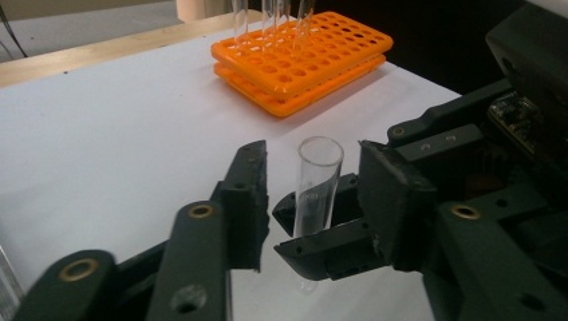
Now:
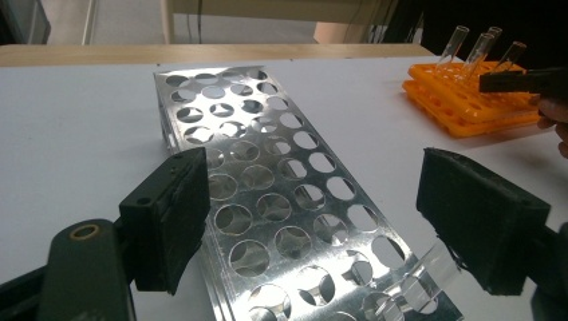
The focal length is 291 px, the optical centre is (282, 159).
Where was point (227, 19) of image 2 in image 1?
[65, 17]
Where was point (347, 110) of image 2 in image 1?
[141, 124]
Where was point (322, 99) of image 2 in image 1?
[104, 120]
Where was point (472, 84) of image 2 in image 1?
[284, 50]
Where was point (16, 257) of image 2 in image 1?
out of view
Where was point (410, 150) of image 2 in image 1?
[223, 155]
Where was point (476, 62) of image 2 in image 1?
[274, 24]
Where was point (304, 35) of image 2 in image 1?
[167, 17]
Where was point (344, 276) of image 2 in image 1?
out of view
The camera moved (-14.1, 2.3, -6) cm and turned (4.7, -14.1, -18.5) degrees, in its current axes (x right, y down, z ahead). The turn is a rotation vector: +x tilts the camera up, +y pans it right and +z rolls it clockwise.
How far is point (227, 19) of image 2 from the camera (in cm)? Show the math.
In image 1: (65, 17)
Lens distortion: small
With the camera's turn undone = (65, 17) rotated by (-4.7, 14.1, 18.5) degrees = (207, 18)
Shift in x = 207 − 227 = -20 px
Pixels from centre = 207 − 282 = -75 px
Depth = (focal length × move right − pixels from centre × move ahead) ÷ shift = (291 × (-14.1) − (-75) × (-6)) ÷ (-20) = (-4103.1 − 450) ÷ (-20) = -4553.1 ÷ (-20) = 227.7 cm
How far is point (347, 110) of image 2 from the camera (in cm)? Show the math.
In image 1: (141, 124)
Lens distortion: small
With the camera's turn undone = (141, 124) rotated by (-4.7, 14.1, 18.5) degrees = (234, 121)
Shift in x = 234 − 347 = -113 px
Pixels from centre = 234 − 282 = -48 px
Depth = (focal length × move right − pixels from centre × move ahead) ÷ shift = (291 × (-14.1) − (-48) × (-6)) ÷ (-113) = (-4103.1 − 288) ÷ (-113) = -4391.1 ÷ (-113) = 38.9 cm
